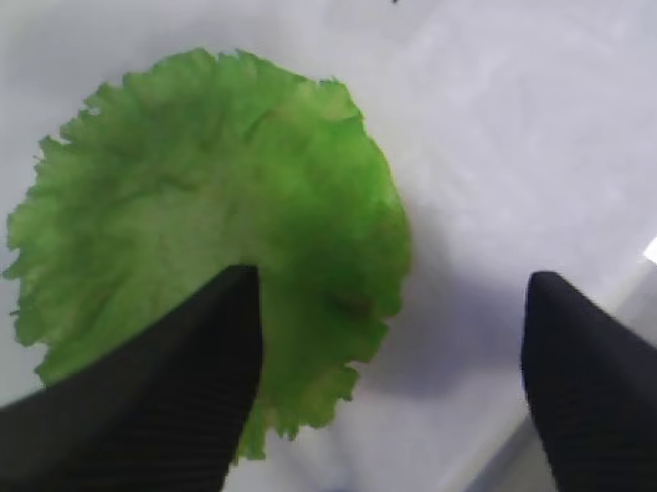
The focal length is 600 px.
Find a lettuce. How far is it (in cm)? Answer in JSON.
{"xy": [185, 205], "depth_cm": 17.5}
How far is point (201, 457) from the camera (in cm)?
9.0
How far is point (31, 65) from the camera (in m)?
0.211
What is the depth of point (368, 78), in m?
0.188
